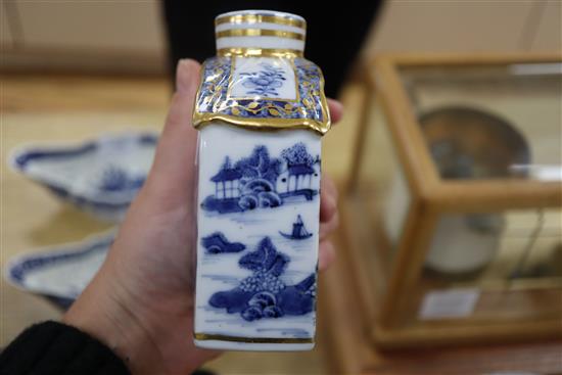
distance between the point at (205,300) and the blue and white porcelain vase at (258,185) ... 6.0 cm
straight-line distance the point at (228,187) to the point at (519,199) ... 20.1 cm
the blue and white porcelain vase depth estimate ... 32.8 cm
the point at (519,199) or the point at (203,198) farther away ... the point at (519,199)
